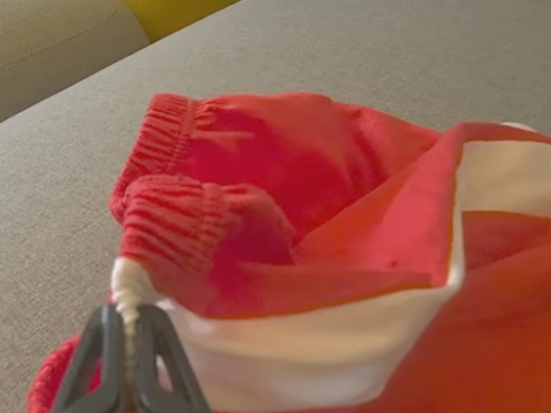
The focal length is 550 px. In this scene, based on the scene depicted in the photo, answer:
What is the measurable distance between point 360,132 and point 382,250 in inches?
3.81

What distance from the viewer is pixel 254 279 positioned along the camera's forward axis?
126mm

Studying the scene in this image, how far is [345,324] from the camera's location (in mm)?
125

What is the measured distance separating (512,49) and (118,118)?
281 millimetres

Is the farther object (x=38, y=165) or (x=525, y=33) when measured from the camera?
(x=525, y=33)

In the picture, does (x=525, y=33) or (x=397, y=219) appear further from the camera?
(x=525, y=33)

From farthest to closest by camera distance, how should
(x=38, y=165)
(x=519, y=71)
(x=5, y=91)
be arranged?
(x=5, y=91) → (x=519, y=71) → (x=38, y=165)

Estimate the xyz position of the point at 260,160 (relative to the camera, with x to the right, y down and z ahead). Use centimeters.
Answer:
(-0.6, -1.7, 21.0)

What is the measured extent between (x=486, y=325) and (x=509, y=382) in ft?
0.061

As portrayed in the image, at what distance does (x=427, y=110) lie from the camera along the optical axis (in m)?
0.363

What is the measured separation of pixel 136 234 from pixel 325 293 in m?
0.044

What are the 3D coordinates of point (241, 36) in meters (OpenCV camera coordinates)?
(-0.027, -0.132, 0.441)

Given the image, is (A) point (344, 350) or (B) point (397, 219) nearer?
(A) point (344, 350)

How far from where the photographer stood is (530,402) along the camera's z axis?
0.189m

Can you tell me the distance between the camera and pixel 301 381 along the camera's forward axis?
0.395 feet

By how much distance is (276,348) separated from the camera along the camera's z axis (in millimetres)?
118

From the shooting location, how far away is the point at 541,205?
0.243 m

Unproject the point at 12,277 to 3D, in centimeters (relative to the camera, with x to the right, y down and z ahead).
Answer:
(-11.8, 3.2, 23.0)

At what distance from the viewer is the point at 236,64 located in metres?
0.401

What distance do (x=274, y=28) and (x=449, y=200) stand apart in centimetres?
31.2

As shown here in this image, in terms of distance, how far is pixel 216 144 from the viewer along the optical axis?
0.201 meters

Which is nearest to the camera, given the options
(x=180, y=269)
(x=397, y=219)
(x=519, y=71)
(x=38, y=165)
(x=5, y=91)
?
(x=180, y=269)
